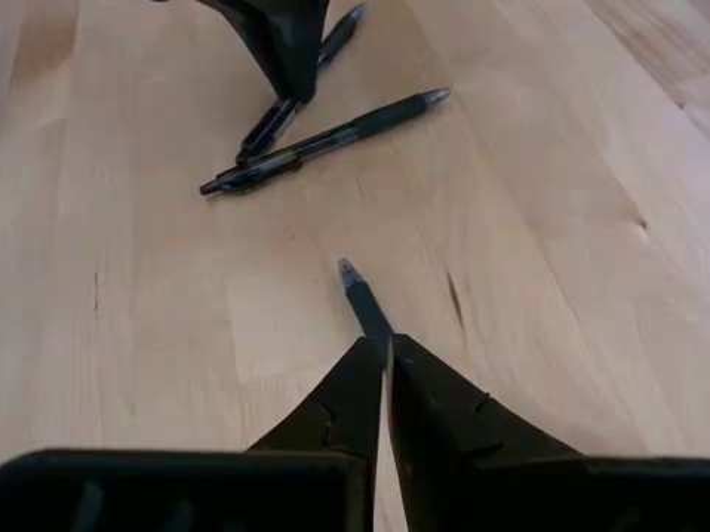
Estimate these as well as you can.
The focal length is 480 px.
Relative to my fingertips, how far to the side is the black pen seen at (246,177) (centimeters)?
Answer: left 5.7
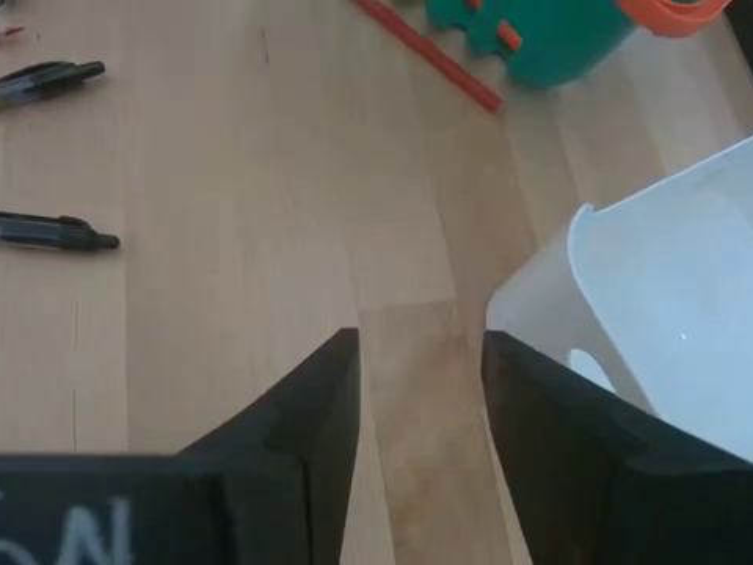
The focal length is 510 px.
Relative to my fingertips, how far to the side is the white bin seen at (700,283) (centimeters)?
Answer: right 16.3
